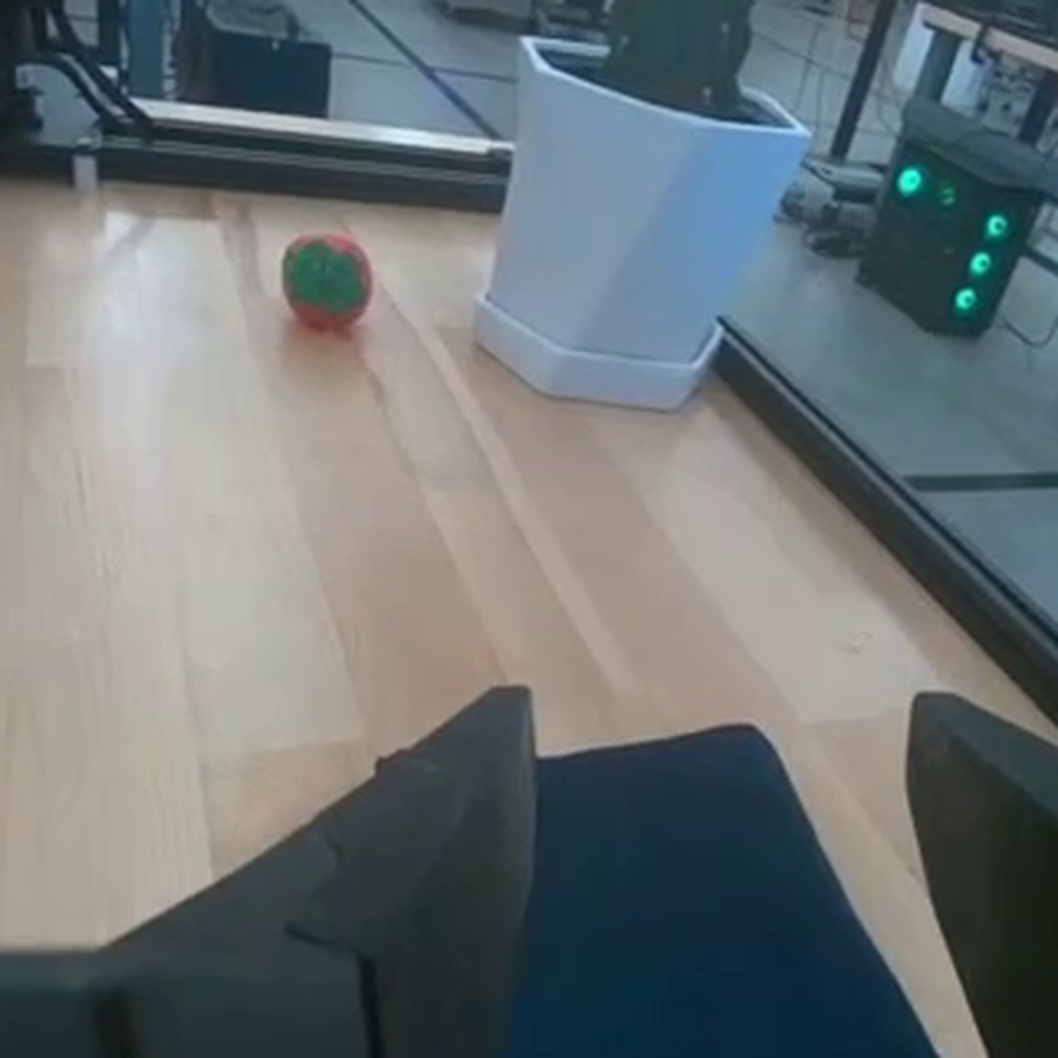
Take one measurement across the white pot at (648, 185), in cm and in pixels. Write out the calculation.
Physical size ≈ 13.6 cm
Opposite edges: (614, 401), (660, 109)
Apparent size = √((660 - 614)² + (401 - 109)²) = 296 px
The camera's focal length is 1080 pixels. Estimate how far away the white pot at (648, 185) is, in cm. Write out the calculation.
Depth = focal length · physical size / apparent size = 1080 · 13.6 / 296 = 49.6 cm
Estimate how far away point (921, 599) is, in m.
0.44
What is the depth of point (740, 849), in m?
0.28
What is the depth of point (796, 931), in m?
0.27
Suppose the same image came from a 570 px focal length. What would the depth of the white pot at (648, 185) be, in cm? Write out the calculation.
Depth = focal length · physical size / apparent size = 570 · 13.6 / 296 = 26.2 cm
